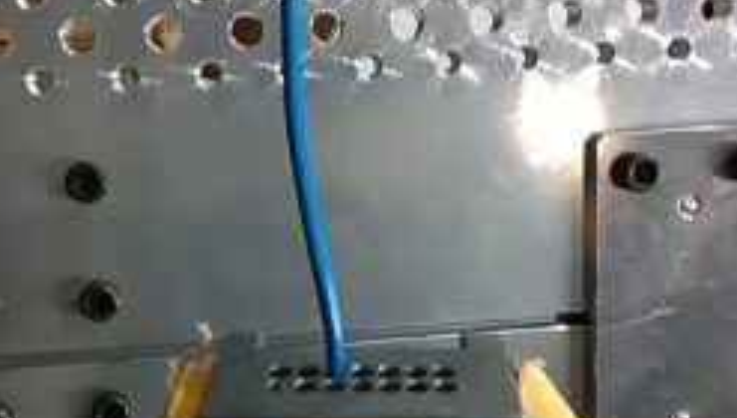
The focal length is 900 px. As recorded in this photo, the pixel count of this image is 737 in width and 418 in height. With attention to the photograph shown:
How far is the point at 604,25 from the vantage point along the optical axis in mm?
234

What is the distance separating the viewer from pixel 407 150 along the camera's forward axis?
0.23 metres

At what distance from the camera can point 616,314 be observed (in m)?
0.24

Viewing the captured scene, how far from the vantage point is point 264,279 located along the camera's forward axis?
233 mm

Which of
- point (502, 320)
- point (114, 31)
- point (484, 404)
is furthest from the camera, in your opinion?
point (502, 320)

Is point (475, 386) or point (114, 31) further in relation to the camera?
point (114, 31)

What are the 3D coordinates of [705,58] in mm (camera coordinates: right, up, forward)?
(87, 39, 239)

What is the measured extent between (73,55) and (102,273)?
0.05m

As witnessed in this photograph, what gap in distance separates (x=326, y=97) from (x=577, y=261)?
80 millimetres

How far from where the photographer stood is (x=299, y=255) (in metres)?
0.23

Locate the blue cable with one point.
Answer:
[299,141]

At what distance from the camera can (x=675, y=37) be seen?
0.779ft

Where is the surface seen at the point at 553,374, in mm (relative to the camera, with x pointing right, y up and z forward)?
(51, -46, 246)

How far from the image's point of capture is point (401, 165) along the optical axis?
23.3 cm

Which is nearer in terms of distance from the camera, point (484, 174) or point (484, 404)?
point (484, 404)

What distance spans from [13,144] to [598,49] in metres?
0.15

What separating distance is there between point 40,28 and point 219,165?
2.08 inches

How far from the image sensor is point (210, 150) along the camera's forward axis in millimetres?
226
